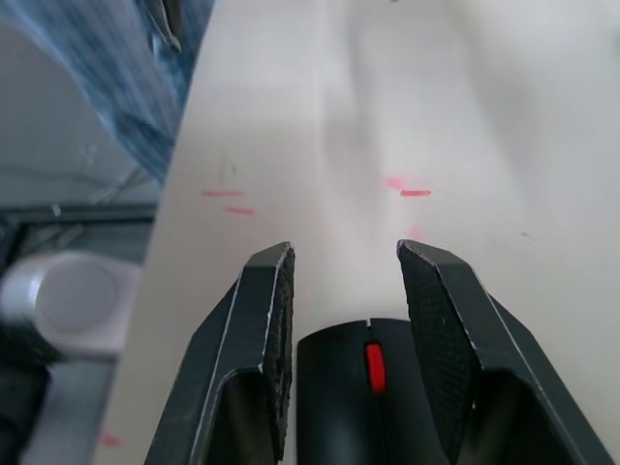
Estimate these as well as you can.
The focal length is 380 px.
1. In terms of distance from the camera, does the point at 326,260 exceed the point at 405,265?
Yes
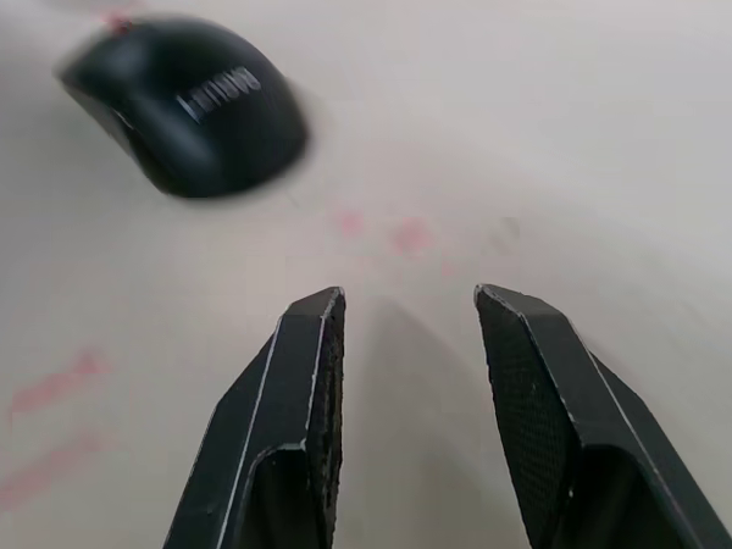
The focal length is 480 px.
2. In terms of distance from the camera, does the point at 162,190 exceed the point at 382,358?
Yes
